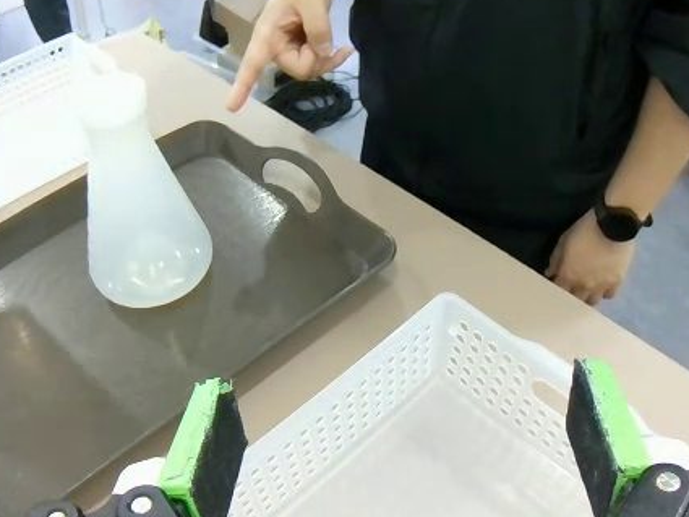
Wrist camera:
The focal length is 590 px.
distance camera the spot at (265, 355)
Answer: Roughly 42.7 cm.
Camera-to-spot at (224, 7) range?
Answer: Roughly 218.1 cm.
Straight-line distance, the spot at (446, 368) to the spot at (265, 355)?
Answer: Roughly 13.3 cm.
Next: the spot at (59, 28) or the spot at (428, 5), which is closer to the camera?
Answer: The spot at (428, 5).
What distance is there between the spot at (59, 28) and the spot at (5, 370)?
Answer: Roughly 207.9 cm.
